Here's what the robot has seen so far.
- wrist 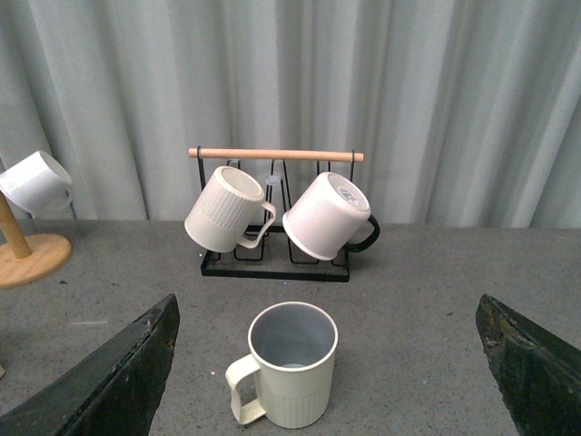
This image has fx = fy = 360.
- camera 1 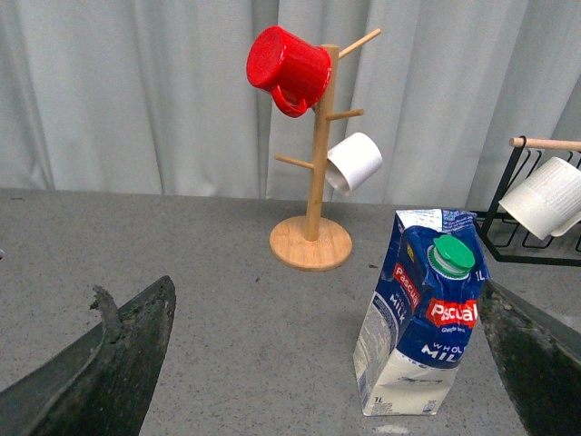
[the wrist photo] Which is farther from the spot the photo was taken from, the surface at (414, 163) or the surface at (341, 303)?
The surface at (414, 163) sits farther back.
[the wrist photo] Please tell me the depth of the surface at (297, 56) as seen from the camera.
Its depth is about 57.8 cm.
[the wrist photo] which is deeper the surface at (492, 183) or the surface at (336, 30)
I'd go with the surface at (492, 183).
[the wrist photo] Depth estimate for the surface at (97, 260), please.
Approximately 58.7 cm.
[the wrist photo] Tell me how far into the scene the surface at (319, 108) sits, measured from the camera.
Approximately 62.8 cm.
